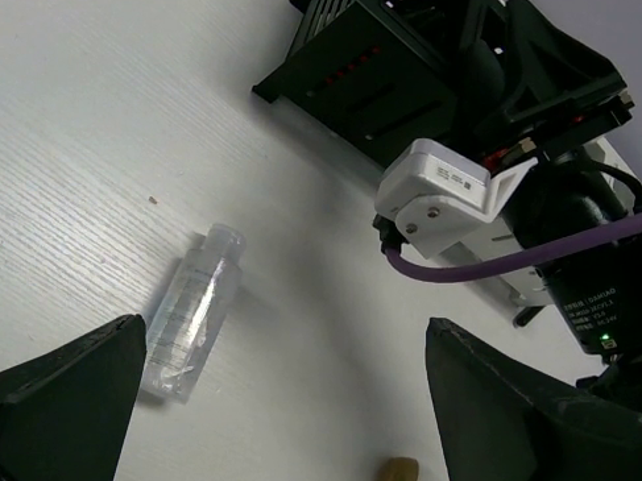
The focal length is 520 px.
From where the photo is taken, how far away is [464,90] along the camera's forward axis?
1.122 feet

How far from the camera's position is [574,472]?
67 millimetres

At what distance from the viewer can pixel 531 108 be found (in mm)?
266

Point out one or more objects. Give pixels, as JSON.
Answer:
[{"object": "small clear bottle", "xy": [193, 311]}]

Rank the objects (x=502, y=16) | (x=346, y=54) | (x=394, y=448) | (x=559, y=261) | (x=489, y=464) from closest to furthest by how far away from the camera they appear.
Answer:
(x=489, y=464)
(x=559, y=261)
(x=346, y=54)
(x=502, y=16)
(x=394, y=448)

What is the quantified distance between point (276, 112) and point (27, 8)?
18.5cm

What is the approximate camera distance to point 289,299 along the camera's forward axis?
15.84 inches

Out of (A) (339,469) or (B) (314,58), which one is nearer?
(B) (314,58)

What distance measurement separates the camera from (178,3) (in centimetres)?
39.1

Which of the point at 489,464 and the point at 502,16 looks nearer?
the point at 489,464

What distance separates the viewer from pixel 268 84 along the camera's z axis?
1.330 ft

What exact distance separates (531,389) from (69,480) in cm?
9.0

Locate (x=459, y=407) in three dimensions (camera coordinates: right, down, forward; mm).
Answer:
(32, 38, 117)

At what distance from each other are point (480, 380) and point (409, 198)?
5.86 inches

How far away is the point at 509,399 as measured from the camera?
88 millimetres

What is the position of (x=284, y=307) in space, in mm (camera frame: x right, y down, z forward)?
(-29, 52, 399)

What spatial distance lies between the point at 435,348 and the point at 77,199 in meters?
0.267

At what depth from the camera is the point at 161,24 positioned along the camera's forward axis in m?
0.379
